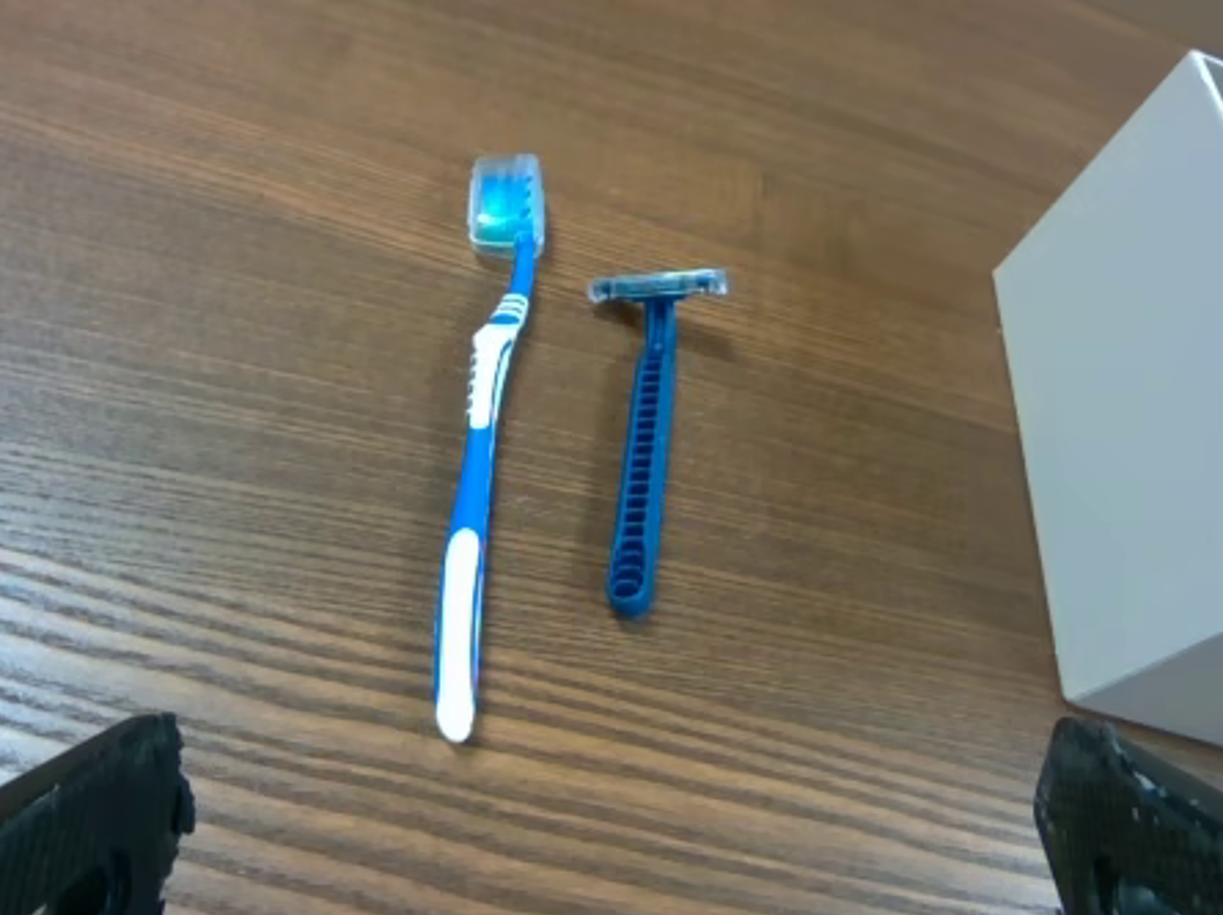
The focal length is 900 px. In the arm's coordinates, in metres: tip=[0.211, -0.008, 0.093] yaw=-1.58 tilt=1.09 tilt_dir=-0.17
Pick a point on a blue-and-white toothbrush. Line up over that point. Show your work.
Blue-and-white toothbrush: at (509, 226)
Spot straight below the gripper: (456, 908)
Error right in the image ≈ -0.006 m, after correcting for the viewing angle (in raw pixels, the point is right of the landing spot)
Error up in the image ≈ 0.192 m
Image right, in the arm's axes = (cos(yaw), sin(yaw)) = (cos(-1.58), sin(-1.58)) = (-0.009, -1.000)
Image up, in the arm's axes = (-sin(yaw), cos(yaw)) = (1.000, -0.009)
Move = error right · image right + error up · image up = -0.006 · (-0.009, -1.000) + 0.192 · (1.000, -0.009) = (0.192, 0.004) m
New position = tip + move = (0.211, -0.008) + (0.192, 0.004) = (0.403, -0.004) m
Distance to move = √(0.192² + 0.004²) = 0.192 m
Lined up already (within 0.02 m)? 0.192 ≥ 0.02, so no
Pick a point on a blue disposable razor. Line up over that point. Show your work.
Blue disposable razor: at (655, 289)
Spot straight below the gripper: (456, 908)
Error right in the image ≈ 0.041 m
Error up in the image ≈ 0.174 m
Image right, in the arm's axes = (cos(yaw), sin(yaw)) = (cos(-1.58), sin(-1.58)) = (-0.009, -1.000)
Image up, in the arm's axes = (-sin(yaw), cos(yaw)) = (1.000, -0.009)
Move = error right · image right + error up · image up = 0.041 · (-0.009, -1.000) + 0.174 · (1.000, -0.009) = (0.174, -0.043) m
New position = tip + move = (0.211, -0.008) + (0.174, -0.043) = (0.385, -0.051) m
Distance to move = √(0.174² + (-0.043)²) = 0.179 m
Lined up already (within 0.02 m)? 0.179 ≥ 0.02, so no
